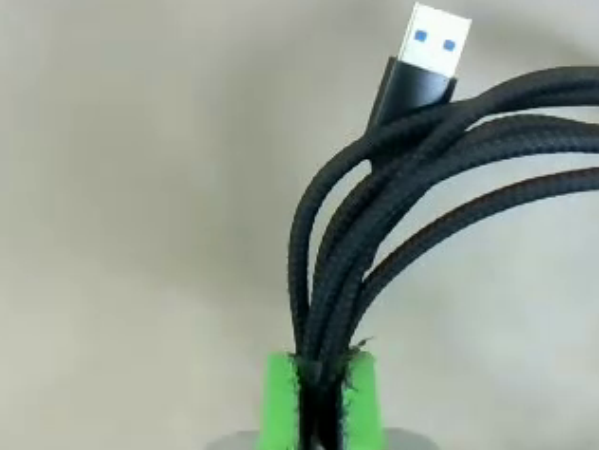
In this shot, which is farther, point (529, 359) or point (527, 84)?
point (529, 359)

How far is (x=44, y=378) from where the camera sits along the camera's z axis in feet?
0.723

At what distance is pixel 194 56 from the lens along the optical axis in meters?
0.181

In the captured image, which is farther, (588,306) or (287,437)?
(588,306)

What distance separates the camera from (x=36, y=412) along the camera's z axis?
22.6 cm

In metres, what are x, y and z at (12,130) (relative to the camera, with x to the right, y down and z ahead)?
(-0.085, -0.027, 0.189)

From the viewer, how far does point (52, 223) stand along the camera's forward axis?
200 millimetres

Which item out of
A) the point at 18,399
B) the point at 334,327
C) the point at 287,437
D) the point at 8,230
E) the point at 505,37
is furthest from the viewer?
the point at 18,399

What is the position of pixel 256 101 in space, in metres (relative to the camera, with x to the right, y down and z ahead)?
(-0.012, -0.034, 0.186)

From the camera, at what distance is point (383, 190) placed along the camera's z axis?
0.135 meters

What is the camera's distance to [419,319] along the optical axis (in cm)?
21.0

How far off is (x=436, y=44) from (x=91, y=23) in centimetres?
9.9

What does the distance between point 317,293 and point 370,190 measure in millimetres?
23

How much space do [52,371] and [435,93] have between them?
0.159 metres

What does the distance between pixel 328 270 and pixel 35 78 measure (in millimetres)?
106

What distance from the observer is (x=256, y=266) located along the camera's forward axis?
0.204 m

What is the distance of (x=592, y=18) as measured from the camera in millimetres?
175
